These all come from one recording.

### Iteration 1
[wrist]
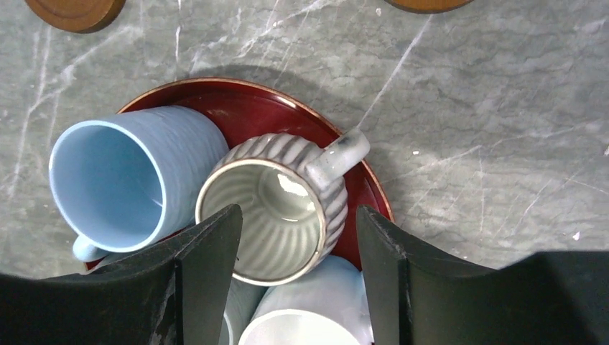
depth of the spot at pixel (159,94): 25 centimetres.
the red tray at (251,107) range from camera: 26 centimetres.

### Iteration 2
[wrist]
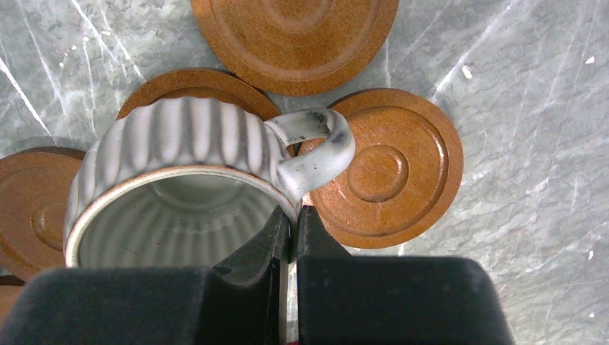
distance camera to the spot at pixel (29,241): 21 centimetres.
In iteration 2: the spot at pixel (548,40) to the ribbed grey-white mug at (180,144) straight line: 21 centimetres.

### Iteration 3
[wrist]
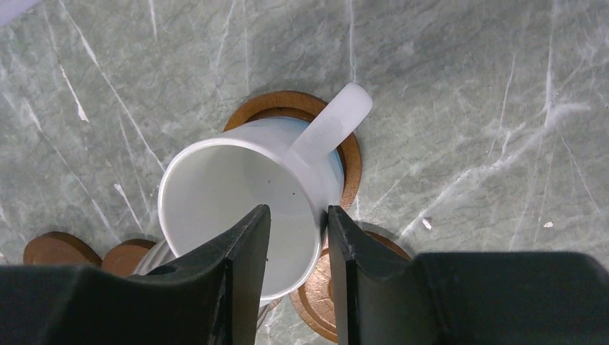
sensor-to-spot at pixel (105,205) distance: 30 centimetres.
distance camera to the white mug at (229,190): 21 centimetres.
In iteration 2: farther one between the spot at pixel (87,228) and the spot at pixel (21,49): The spot at pixel (21,49).

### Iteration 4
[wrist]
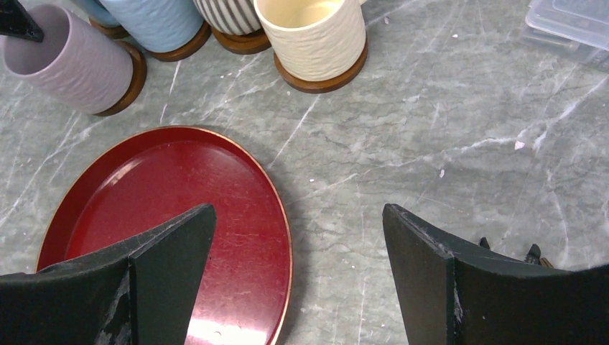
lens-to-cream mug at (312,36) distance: 27 centimetres.
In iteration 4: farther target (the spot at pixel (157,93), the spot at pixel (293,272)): The spot at pixel (157,93).
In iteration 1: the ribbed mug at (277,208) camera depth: 26 centimetres.
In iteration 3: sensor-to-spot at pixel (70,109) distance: 28 centimetres.
